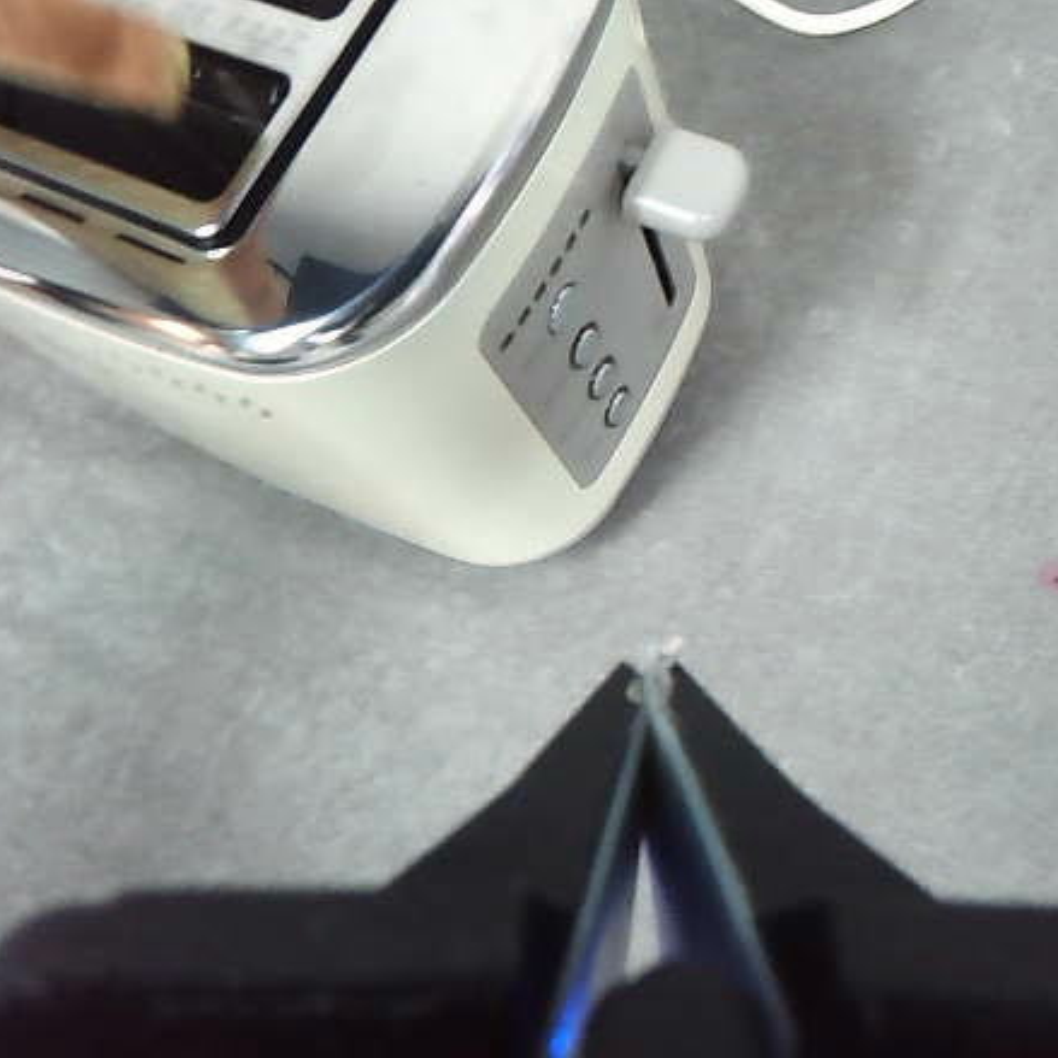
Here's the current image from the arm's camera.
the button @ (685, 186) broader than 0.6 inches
Yes

